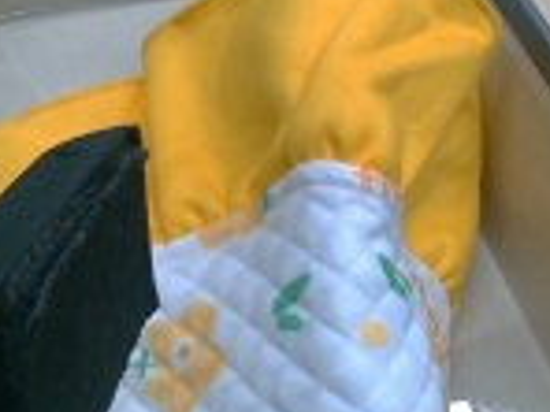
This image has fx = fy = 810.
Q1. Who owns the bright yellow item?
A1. I can't tell from the photo who owns it.

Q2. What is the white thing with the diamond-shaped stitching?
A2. It is a piece of quilted fabric printed with orange flowers and green leaves.

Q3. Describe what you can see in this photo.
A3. Bright yellow fabric lies on a pale surface, gathered where it meets a white quilted section with a flower and leaf print. A dark, blocky object is at the left edge, and a plain beige or grey wall rises on the right.

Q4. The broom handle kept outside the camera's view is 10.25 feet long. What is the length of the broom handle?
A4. The broom handle is 10.25 feet long.

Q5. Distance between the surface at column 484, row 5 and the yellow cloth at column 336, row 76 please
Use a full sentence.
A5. The vector from the surface at column 484, row 5 to the yellow cloth at column 336, row 76 has a length of 2.3 in.

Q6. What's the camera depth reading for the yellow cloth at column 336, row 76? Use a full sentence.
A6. Measured from the camera, the yellow cloth at column 336, row 76 is 8.2 in away.

